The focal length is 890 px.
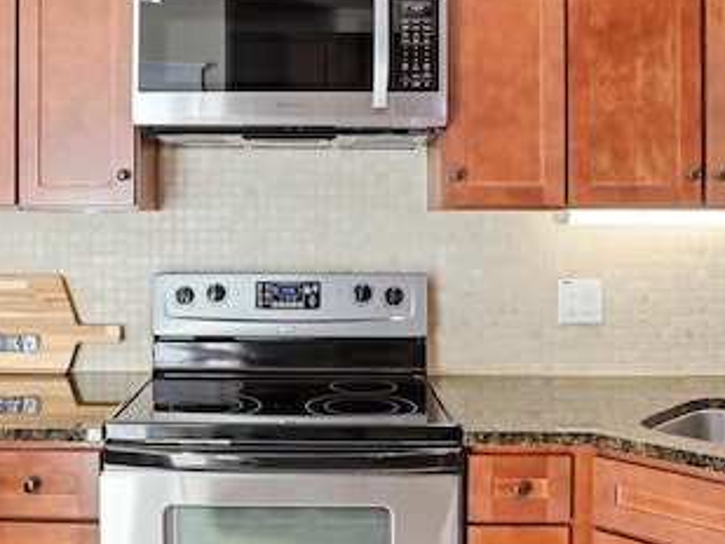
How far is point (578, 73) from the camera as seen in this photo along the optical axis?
2.08m

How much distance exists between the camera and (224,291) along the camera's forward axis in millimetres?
2327

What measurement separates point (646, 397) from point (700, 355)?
35cm

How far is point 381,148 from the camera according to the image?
236 centimetres

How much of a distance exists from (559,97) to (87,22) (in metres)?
1.11

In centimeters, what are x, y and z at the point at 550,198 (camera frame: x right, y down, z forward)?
(43, -17, 210)

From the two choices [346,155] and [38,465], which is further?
[346,155]

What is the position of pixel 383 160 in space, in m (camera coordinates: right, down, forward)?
(0.05, -0.30, 2.39)

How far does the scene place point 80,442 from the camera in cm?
181

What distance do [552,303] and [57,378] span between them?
1324 millimetres

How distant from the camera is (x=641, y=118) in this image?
209 centimetres

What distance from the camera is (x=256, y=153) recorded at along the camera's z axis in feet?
7.78

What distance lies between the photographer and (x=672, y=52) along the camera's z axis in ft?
6.84

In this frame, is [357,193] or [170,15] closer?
[170,15]

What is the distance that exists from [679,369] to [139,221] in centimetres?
150

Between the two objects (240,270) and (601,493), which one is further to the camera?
(240,270)

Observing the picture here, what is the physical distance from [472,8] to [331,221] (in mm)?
671

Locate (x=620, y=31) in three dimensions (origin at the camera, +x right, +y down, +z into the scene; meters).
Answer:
(0.59, -0.56, 2.08)

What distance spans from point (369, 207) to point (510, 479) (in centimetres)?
85

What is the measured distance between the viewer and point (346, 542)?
6.01 ft

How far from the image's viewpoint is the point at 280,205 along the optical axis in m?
2.38
